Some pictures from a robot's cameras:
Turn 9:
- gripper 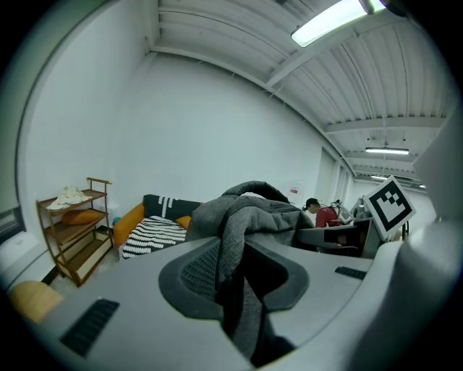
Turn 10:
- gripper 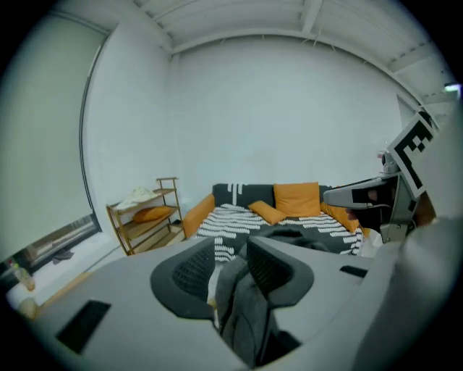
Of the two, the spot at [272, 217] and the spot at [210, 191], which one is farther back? The spot at [210, 191].
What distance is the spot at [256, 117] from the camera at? About 136 cm.
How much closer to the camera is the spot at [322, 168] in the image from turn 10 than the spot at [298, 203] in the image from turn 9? 106 cm.
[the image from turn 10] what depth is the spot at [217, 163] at About 163 cm.
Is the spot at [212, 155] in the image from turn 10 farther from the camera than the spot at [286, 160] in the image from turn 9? Nope.
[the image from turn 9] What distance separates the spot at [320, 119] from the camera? About 234 cm.
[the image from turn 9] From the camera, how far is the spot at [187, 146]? About 158 cm.
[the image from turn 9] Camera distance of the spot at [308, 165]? About 269 cm.
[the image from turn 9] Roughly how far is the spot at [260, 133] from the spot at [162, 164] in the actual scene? About 183 cm.
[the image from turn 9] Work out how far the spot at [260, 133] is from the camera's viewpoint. About 201 cm.
